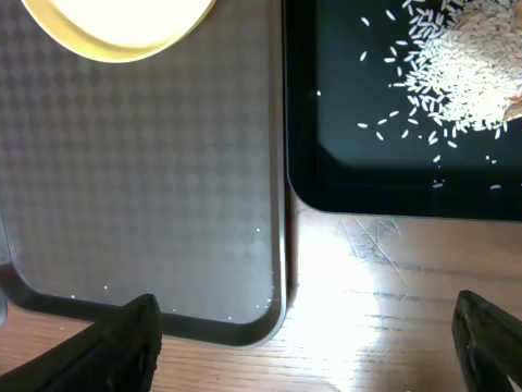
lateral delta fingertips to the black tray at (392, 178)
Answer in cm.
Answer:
6.1 cm to the right, approximately.
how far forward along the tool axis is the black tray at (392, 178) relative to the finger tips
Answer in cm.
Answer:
About 14.8 cm, forward only.
